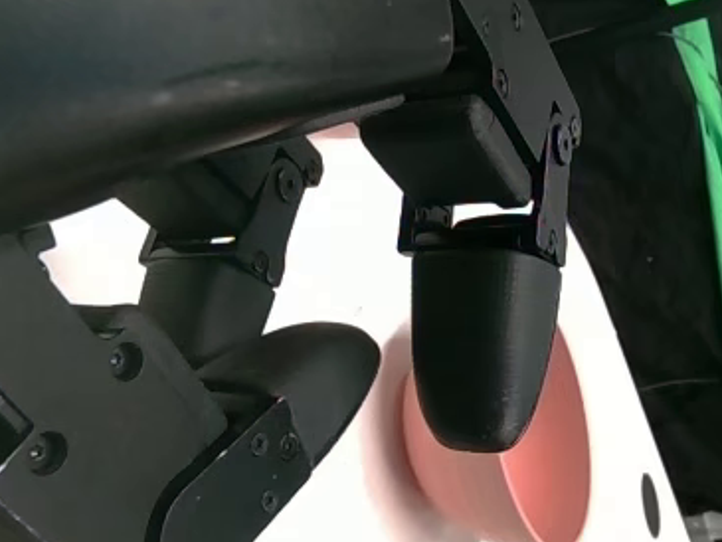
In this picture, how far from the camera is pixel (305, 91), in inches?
approx. 3.0 in

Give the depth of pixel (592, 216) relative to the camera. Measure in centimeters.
approx. 98.6 cm

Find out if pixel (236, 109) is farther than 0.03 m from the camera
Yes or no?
yes

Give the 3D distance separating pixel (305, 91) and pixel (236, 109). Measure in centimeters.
approx. 0.8 cm

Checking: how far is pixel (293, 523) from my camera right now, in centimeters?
approx. 26.8 cm

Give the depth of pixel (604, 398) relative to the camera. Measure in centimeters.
approx. 63.5 cm

